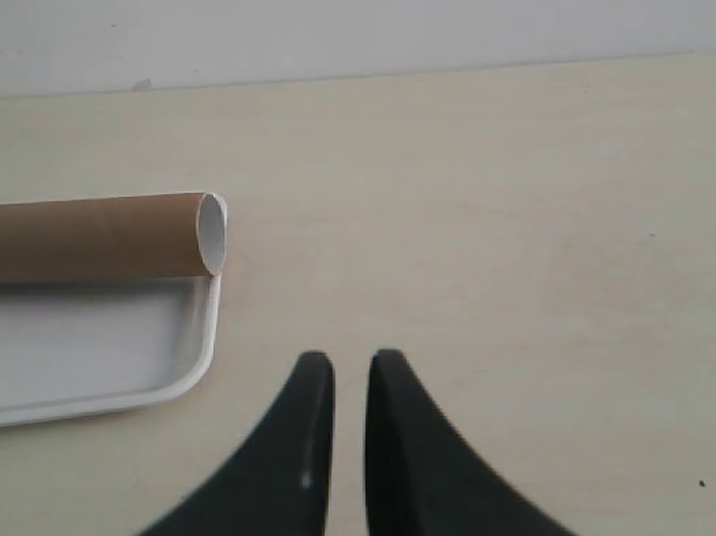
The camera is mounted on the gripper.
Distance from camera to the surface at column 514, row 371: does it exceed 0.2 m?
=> yes
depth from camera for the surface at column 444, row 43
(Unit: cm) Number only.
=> 61.3
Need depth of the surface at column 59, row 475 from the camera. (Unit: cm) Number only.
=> 30.8
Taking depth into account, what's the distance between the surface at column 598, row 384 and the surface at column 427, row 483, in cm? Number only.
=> 26.6
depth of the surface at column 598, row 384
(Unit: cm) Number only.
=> 32.1
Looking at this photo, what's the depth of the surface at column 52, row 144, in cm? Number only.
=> 57.2
